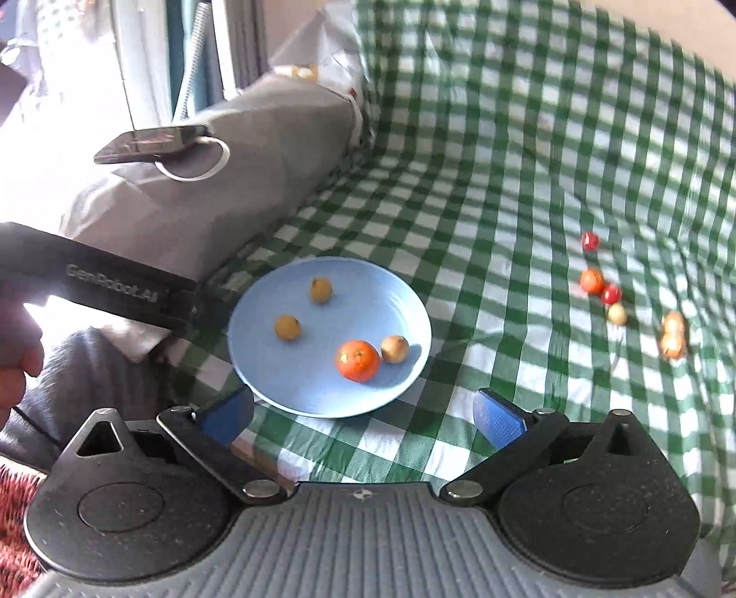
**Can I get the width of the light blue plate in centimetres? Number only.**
19.7

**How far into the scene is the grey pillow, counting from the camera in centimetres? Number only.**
36.2

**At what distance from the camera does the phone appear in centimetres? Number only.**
31.9

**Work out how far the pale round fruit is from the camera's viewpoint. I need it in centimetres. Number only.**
31.7

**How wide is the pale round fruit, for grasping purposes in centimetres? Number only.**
2.7

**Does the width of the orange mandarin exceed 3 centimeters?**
yes

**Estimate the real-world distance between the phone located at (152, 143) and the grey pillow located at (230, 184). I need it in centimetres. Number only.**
11.9

